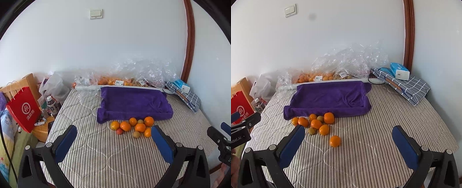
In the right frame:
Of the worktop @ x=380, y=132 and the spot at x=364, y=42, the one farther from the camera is the spot at x=364, y=42.
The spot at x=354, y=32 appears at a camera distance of 57.3 cm.
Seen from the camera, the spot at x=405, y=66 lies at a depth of 67.9 cm.
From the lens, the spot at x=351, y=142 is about 29.5 cm away.
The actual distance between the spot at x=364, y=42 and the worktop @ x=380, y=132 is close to 55.3 cm.
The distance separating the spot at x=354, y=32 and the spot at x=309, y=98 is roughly 48.2 cm.
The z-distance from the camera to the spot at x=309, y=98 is 49.3 cm.
